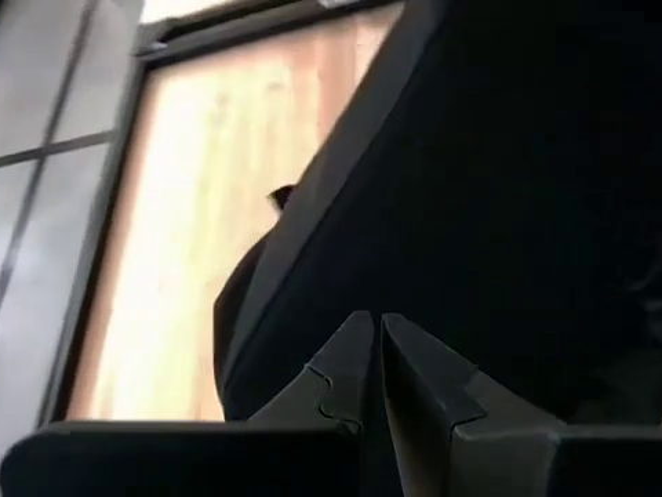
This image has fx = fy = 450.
(1) Looking at this photo, would you say the spot at (18, 137) is nearer to the camera than the spot at (366, 370)? Reply YES or NO.
Solution: NO
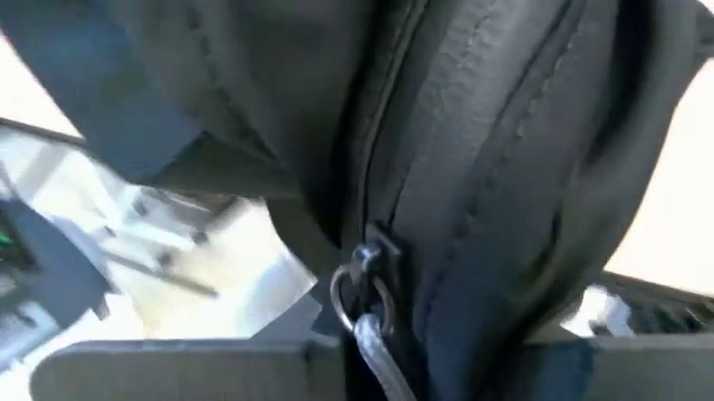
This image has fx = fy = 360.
(2) Looking at this photo, would you say the spot at (673, 145) is nearer to the camera than the spot at (198, 343)? Reply YES or NO.
Solution: NO
